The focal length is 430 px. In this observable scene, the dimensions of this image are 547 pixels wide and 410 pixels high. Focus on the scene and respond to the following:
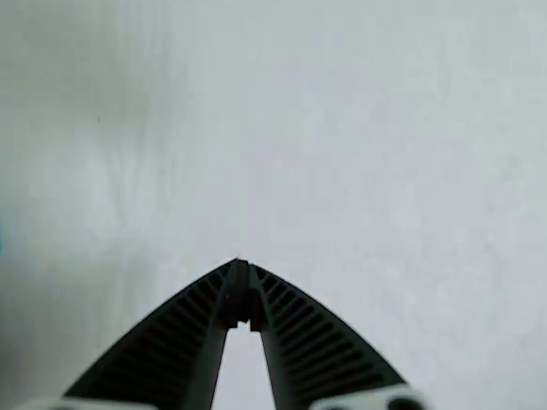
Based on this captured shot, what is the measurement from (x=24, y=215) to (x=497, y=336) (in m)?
0.21

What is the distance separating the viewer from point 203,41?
152 mm

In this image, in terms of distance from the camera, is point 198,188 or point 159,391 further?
point 198,188

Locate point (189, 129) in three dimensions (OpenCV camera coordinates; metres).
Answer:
(-0.032, -0.029, 0.163)

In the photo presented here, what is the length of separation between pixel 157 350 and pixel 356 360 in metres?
0.04

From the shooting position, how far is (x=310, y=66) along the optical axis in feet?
0.51

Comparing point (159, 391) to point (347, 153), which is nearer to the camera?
point (159, 391)

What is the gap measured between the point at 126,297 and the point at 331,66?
0.425 feet

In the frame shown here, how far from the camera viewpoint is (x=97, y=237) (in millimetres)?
178

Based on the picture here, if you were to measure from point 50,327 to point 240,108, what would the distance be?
133 millimetres

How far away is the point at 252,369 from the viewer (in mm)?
205

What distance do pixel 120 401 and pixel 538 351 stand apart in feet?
0.65

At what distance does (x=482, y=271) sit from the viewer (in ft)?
0.61

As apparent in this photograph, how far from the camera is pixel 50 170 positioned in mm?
168

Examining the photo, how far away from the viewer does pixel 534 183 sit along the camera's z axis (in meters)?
0.17

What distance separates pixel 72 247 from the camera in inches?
7.08

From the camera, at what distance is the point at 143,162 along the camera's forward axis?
0.548 feet

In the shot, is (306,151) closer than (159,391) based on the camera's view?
No

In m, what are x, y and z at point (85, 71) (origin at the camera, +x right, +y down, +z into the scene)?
(-0.068, -0.049, 0.155)

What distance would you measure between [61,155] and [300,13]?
105mm

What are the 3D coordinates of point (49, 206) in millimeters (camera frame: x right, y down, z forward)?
(-92, 1, 174)
